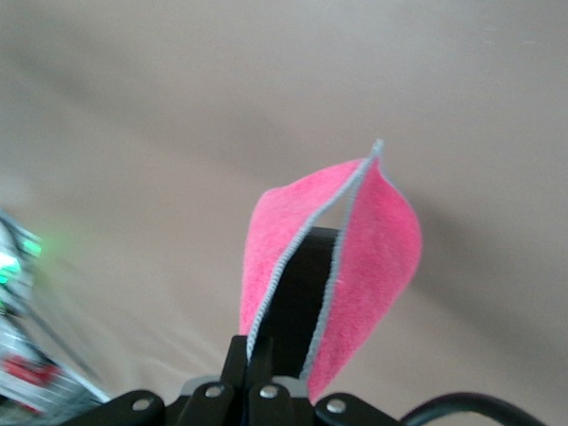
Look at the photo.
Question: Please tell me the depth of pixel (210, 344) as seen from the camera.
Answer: approximately 713 mm

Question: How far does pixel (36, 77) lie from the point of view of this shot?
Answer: approximately 708 mm

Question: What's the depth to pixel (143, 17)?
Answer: approximately 594 mm

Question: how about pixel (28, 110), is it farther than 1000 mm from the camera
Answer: no

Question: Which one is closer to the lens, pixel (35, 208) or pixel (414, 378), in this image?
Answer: pixel (414, 378)

